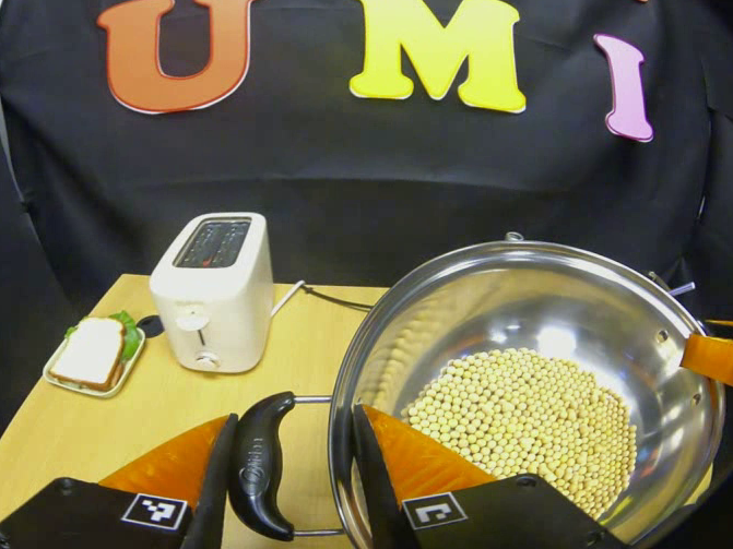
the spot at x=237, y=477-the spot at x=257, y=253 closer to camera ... the spot at x=237, y=477
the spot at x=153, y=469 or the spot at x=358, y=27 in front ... the spot at x=153, y=469
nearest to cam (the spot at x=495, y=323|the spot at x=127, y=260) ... the spot at x=495, y=323
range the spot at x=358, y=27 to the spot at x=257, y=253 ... 47.9 centimeters
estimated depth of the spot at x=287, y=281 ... 70.2 centimeters
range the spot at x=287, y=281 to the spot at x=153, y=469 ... 63.7 centimeters
